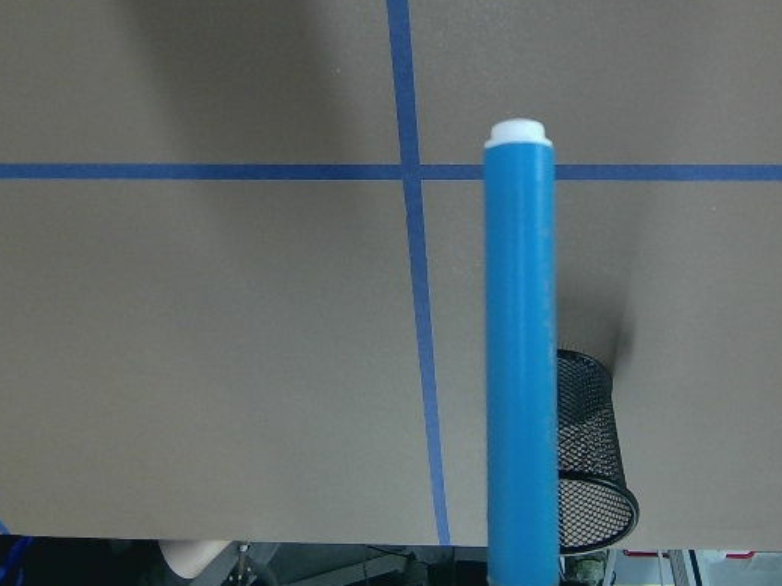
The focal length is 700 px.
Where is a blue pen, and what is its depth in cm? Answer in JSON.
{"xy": [520, 251], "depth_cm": 12.6}
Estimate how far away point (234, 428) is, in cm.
53.2
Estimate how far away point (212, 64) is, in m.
0.343
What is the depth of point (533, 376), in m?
0.127
